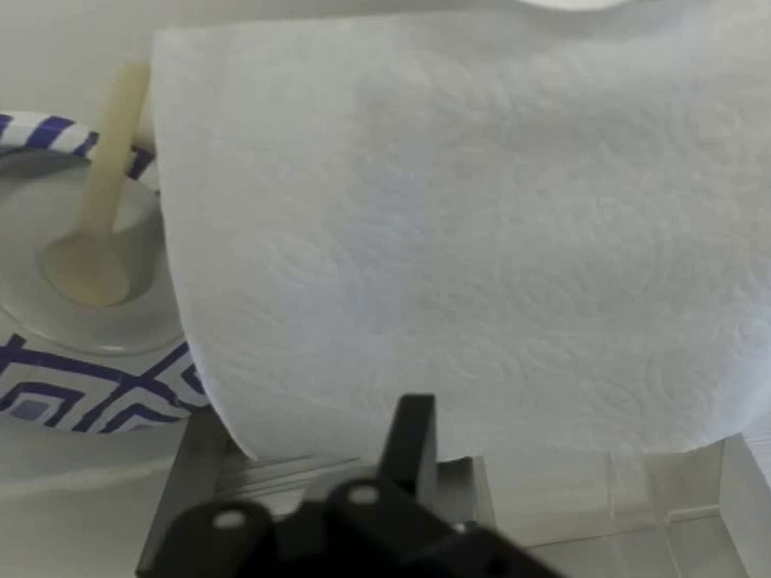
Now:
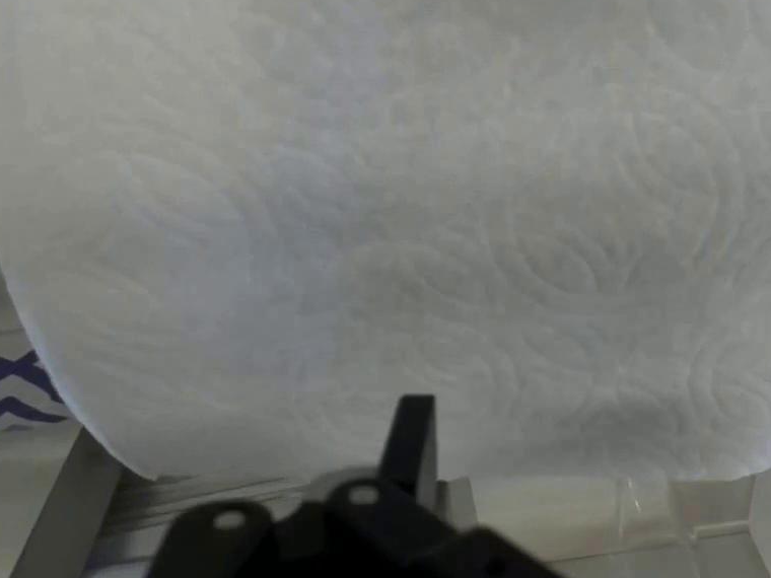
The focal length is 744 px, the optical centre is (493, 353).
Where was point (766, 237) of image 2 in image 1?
[692, 275]
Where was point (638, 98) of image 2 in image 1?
[598, 188]
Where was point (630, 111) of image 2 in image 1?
[593, 196]
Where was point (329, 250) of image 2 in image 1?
[394, 290]
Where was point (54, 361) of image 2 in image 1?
[205, 368]
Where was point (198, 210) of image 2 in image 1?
[310, 265]
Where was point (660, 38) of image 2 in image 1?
[610, 151]
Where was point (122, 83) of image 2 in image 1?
[270, 188]
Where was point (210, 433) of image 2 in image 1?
[305, 420]
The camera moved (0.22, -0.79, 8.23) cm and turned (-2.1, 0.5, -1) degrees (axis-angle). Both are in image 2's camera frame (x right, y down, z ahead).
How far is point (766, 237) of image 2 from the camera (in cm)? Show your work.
Match in image 1: (692, 275)
Lens distortion: small
Without the rotation = (692, 275) rotated by (2.1, -0.5, 1) degrees = (687, 251)
Disparity in x = 687 - 766 = -79 px
Pixels from centre = 687 - 493 = 194 px
Depth = (focal length · move right - pixels from centre · move ahead) / disparity = (744 · 0.22 - 194 · 8.23) / (-79) = (163.68 - 1596.62) / (-79) = -1432.94 / (-79) = 18.1 cm
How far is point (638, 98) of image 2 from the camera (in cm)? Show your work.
Match in image 1: (598, 188)
Lens distortion: small
Without the rotation = (598, 188) rotated by (2.1, -0.5, 1) degrees = (595, 161)
Disparity in y = 161 - 98 = 63 px
Pixels from centre = 161 - 353 = -192 px
Depth = (focal length · move down - pixels from centre · move ahead) / disparity = (744 · (-0.79) - (-192) · 8.23) / 63 = (-587.76 - (-1580.16)) / 63 = 992.4 / 63 = 15.8 cm
